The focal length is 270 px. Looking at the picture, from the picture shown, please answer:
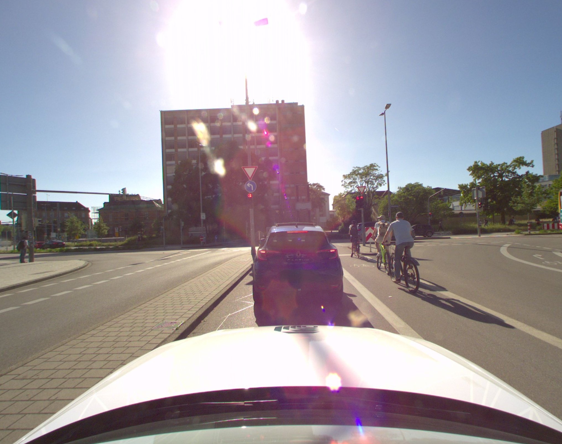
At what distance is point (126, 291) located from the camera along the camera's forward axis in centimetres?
699

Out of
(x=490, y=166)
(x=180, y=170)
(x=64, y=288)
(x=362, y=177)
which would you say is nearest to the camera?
(x=64, y=288)

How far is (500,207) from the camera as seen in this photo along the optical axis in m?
41.0

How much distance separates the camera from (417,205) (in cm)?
3978

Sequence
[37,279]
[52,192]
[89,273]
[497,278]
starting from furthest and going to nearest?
[52,192] > [89,273] > [37,279] > [497,278]

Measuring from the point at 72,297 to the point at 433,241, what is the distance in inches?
799

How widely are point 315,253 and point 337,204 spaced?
75.1 metres

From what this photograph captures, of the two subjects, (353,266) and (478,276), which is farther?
(353,266)

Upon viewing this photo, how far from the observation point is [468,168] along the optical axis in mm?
46412

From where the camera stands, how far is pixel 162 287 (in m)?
7.18

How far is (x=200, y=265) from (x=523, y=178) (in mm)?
53890

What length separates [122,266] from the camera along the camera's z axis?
13767mm

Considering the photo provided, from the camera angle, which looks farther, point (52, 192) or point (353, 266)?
point (52, 192)

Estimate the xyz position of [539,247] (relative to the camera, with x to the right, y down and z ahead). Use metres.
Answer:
(12.74, 1.24, 12.63)

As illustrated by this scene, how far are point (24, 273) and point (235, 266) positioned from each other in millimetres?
10502

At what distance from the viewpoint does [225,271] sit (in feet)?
27.9

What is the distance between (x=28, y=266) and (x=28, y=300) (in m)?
12.4

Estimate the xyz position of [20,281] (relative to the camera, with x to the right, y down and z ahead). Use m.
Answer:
(-9.08, 2.06, 9.77)

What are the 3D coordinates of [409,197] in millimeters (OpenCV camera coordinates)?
(20192, -3748, 41145)

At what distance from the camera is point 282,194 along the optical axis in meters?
79.9

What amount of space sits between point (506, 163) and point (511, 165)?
1258 mm

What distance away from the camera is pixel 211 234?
65930mm
